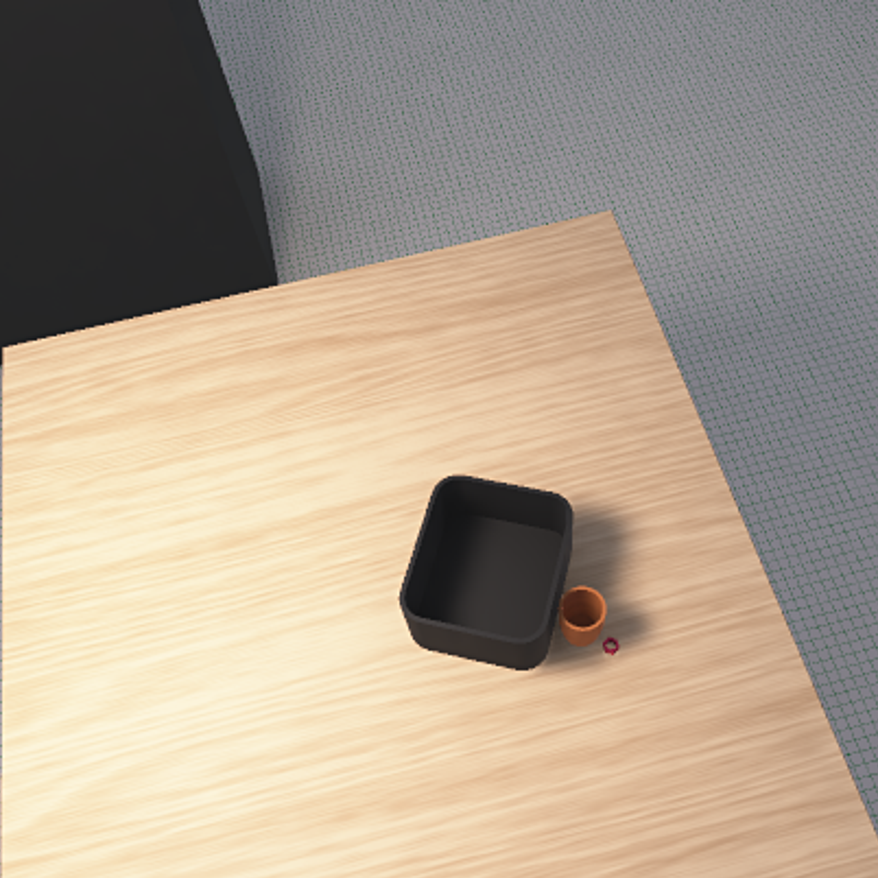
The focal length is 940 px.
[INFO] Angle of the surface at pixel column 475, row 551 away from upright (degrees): 90°
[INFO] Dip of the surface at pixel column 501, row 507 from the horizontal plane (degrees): 90°
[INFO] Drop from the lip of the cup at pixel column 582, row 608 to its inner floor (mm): 58mm
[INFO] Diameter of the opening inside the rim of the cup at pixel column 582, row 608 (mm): 43mm
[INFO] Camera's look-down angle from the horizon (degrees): 57°
